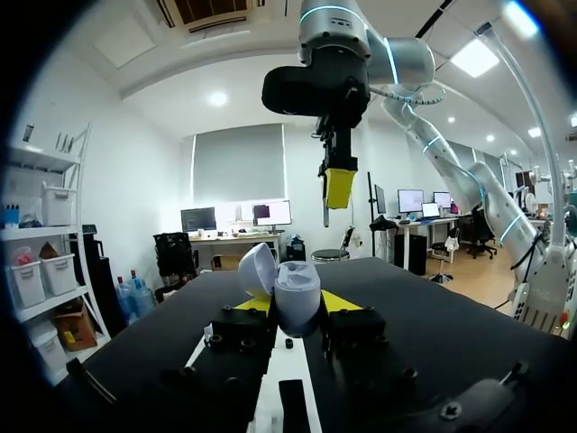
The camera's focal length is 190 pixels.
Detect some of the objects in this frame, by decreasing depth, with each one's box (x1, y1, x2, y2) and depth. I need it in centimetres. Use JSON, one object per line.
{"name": "gray window blind", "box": [192, 124, 285, 206], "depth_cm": 281.8}
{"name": "computer monitor", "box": [434, 192, 452, 209], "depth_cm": 273.7}
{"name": "computer monitor", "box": [252, 200, 292, 226], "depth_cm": 268.4}
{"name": "computer monitor", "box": [181, 207, 216, 232], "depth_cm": 254.6}
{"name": "computer monitor", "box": [398, 189, 424, 213], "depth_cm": 246.7}
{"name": "computer monitor", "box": [422, 203, 440, 218], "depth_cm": 233.8}
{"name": "computer monitor", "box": [375, 185, 387, 214], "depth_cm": 223.6}
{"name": "white desk", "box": [397, 216, 460, 270], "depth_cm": 215.2}
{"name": "black computer tower", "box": [394, 235, 427, 276], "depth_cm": 205.1}
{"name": "black office chair", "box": [430, 227, 460, 284], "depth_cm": 173.7}
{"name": "black office chair", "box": [311, 226, 354, 263], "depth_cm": 167.6}

